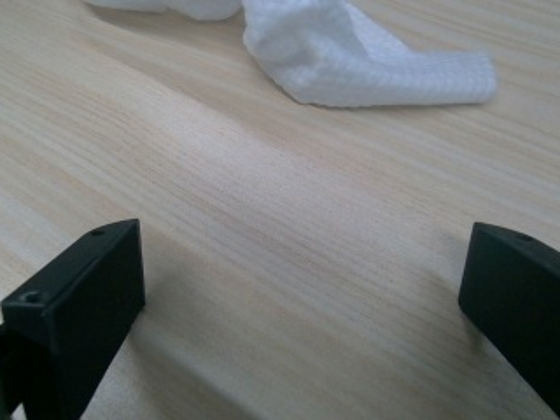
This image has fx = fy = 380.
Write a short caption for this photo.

An open black gripper over a pale wood-grain surface with a crumpled white tissue or cloth beyond it.

Estimate the distance between the camera and the tissue seen at (347, 48). Answer in millimeters.

approx. 122 mm

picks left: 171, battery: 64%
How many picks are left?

171 picks

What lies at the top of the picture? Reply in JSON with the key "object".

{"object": "crumpled white tissue or cloth"}

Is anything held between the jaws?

No, nothing is.

